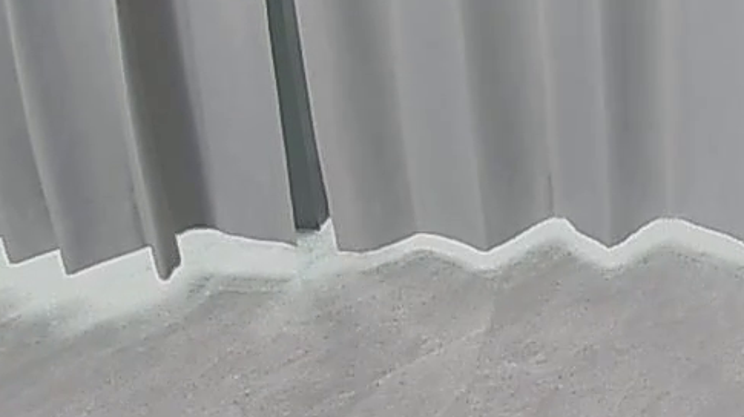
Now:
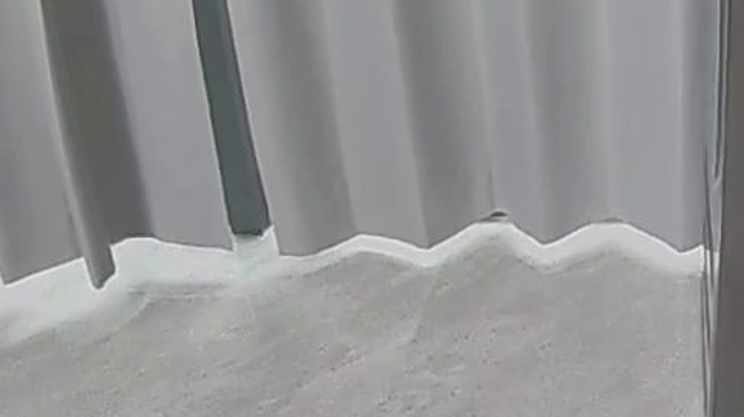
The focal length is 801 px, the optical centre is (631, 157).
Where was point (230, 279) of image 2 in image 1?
[292, 274]
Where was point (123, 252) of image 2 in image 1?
[188, 244]
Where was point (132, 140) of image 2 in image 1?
[198, 133]
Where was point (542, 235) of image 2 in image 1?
[605, 234]
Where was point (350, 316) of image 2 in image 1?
[419, 310]
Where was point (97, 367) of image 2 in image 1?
[163, 361]
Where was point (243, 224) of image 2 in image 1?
[304, 219]
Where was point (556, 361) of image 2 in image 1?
[632, 351]
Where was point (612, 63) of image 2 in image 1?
[684, 60]
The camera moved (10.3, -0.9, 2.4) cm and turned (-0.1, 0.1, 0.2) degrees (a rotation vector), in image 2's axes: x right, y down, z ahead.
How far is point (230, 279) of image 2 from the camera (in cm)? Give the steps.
Same point in image 1: (292, 274)
Lens distortion: too large to triangulate
Depth by eye ≈ 122.9 cm
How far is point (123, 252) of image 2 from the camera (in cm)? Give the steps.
Same point in image 1: (188, 244)
Lens distortion: too large to triangulate
Depth by eye ≈ 129.1 cm
